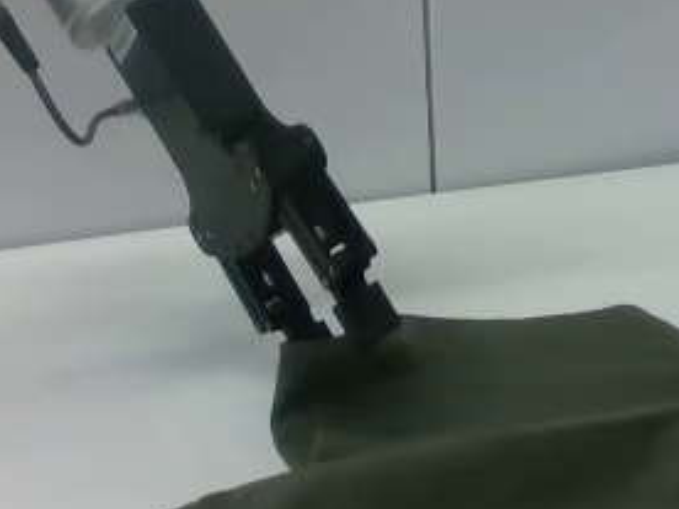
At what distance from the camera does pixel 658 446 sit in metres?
0.53

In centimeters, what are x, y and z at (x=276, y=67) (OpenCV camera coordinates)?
(-3.5, -10.6, 83.9)

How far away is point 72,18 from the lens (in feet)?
1.85

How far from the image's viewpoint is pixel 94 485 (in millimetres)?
542

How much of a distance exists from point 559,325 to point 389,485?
177 millimetres

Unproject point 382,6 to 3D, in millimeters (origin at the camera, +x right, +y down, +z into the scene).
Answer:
(24, -142, 845)

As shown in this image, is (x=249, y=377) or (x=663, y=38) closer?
(x=249, y=377)

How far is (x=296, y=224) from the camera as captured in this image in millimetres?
591

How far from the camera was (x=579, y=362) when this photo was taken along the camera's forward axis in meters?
0.61

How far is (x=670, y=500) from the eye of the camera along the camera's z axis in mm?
493

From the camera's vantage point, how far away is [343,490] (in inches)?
19.85

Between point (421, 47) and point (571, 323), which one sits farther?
point (421, 47)

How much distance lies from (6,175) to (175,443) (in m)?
0.29

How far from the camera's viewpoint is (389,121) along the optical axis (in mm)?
869

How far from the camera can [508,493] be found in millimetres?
501

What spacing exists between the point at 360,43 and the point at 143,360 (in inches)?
10.77

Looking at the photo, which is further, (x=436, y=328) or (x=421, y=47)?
(x=421, y=47)

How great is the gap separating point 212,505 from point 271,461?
0.05 metres

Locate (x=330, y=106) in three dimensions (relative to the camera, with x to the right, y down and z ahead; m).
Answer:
(-0.005, -0.085, 0.856)

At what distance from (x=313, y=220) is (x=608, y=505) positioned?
17.0 centimetres

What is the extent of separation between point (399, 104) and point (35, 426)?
0.35 m
